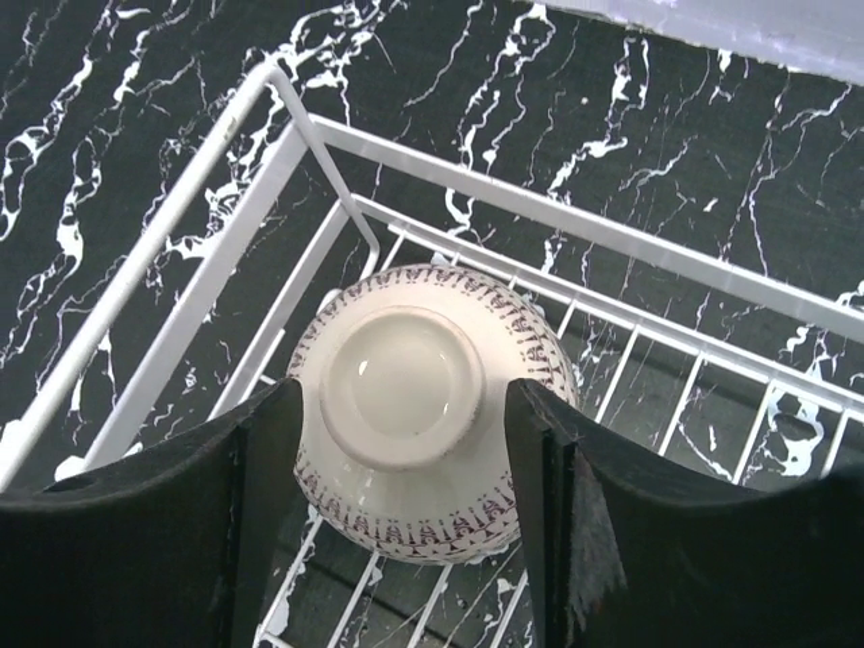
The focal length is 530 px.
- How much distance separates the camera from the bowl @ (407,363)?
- 15.9cm.
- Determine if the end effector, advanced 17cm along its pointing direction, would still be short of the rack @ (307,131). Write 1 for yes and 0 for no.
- 0
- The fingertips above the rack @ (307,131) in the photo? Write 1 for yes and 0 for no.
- 0.
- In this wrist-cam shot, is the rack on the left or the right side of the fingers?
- Left.
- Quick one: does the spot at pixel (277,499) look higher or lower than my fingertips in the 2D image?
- Lower.
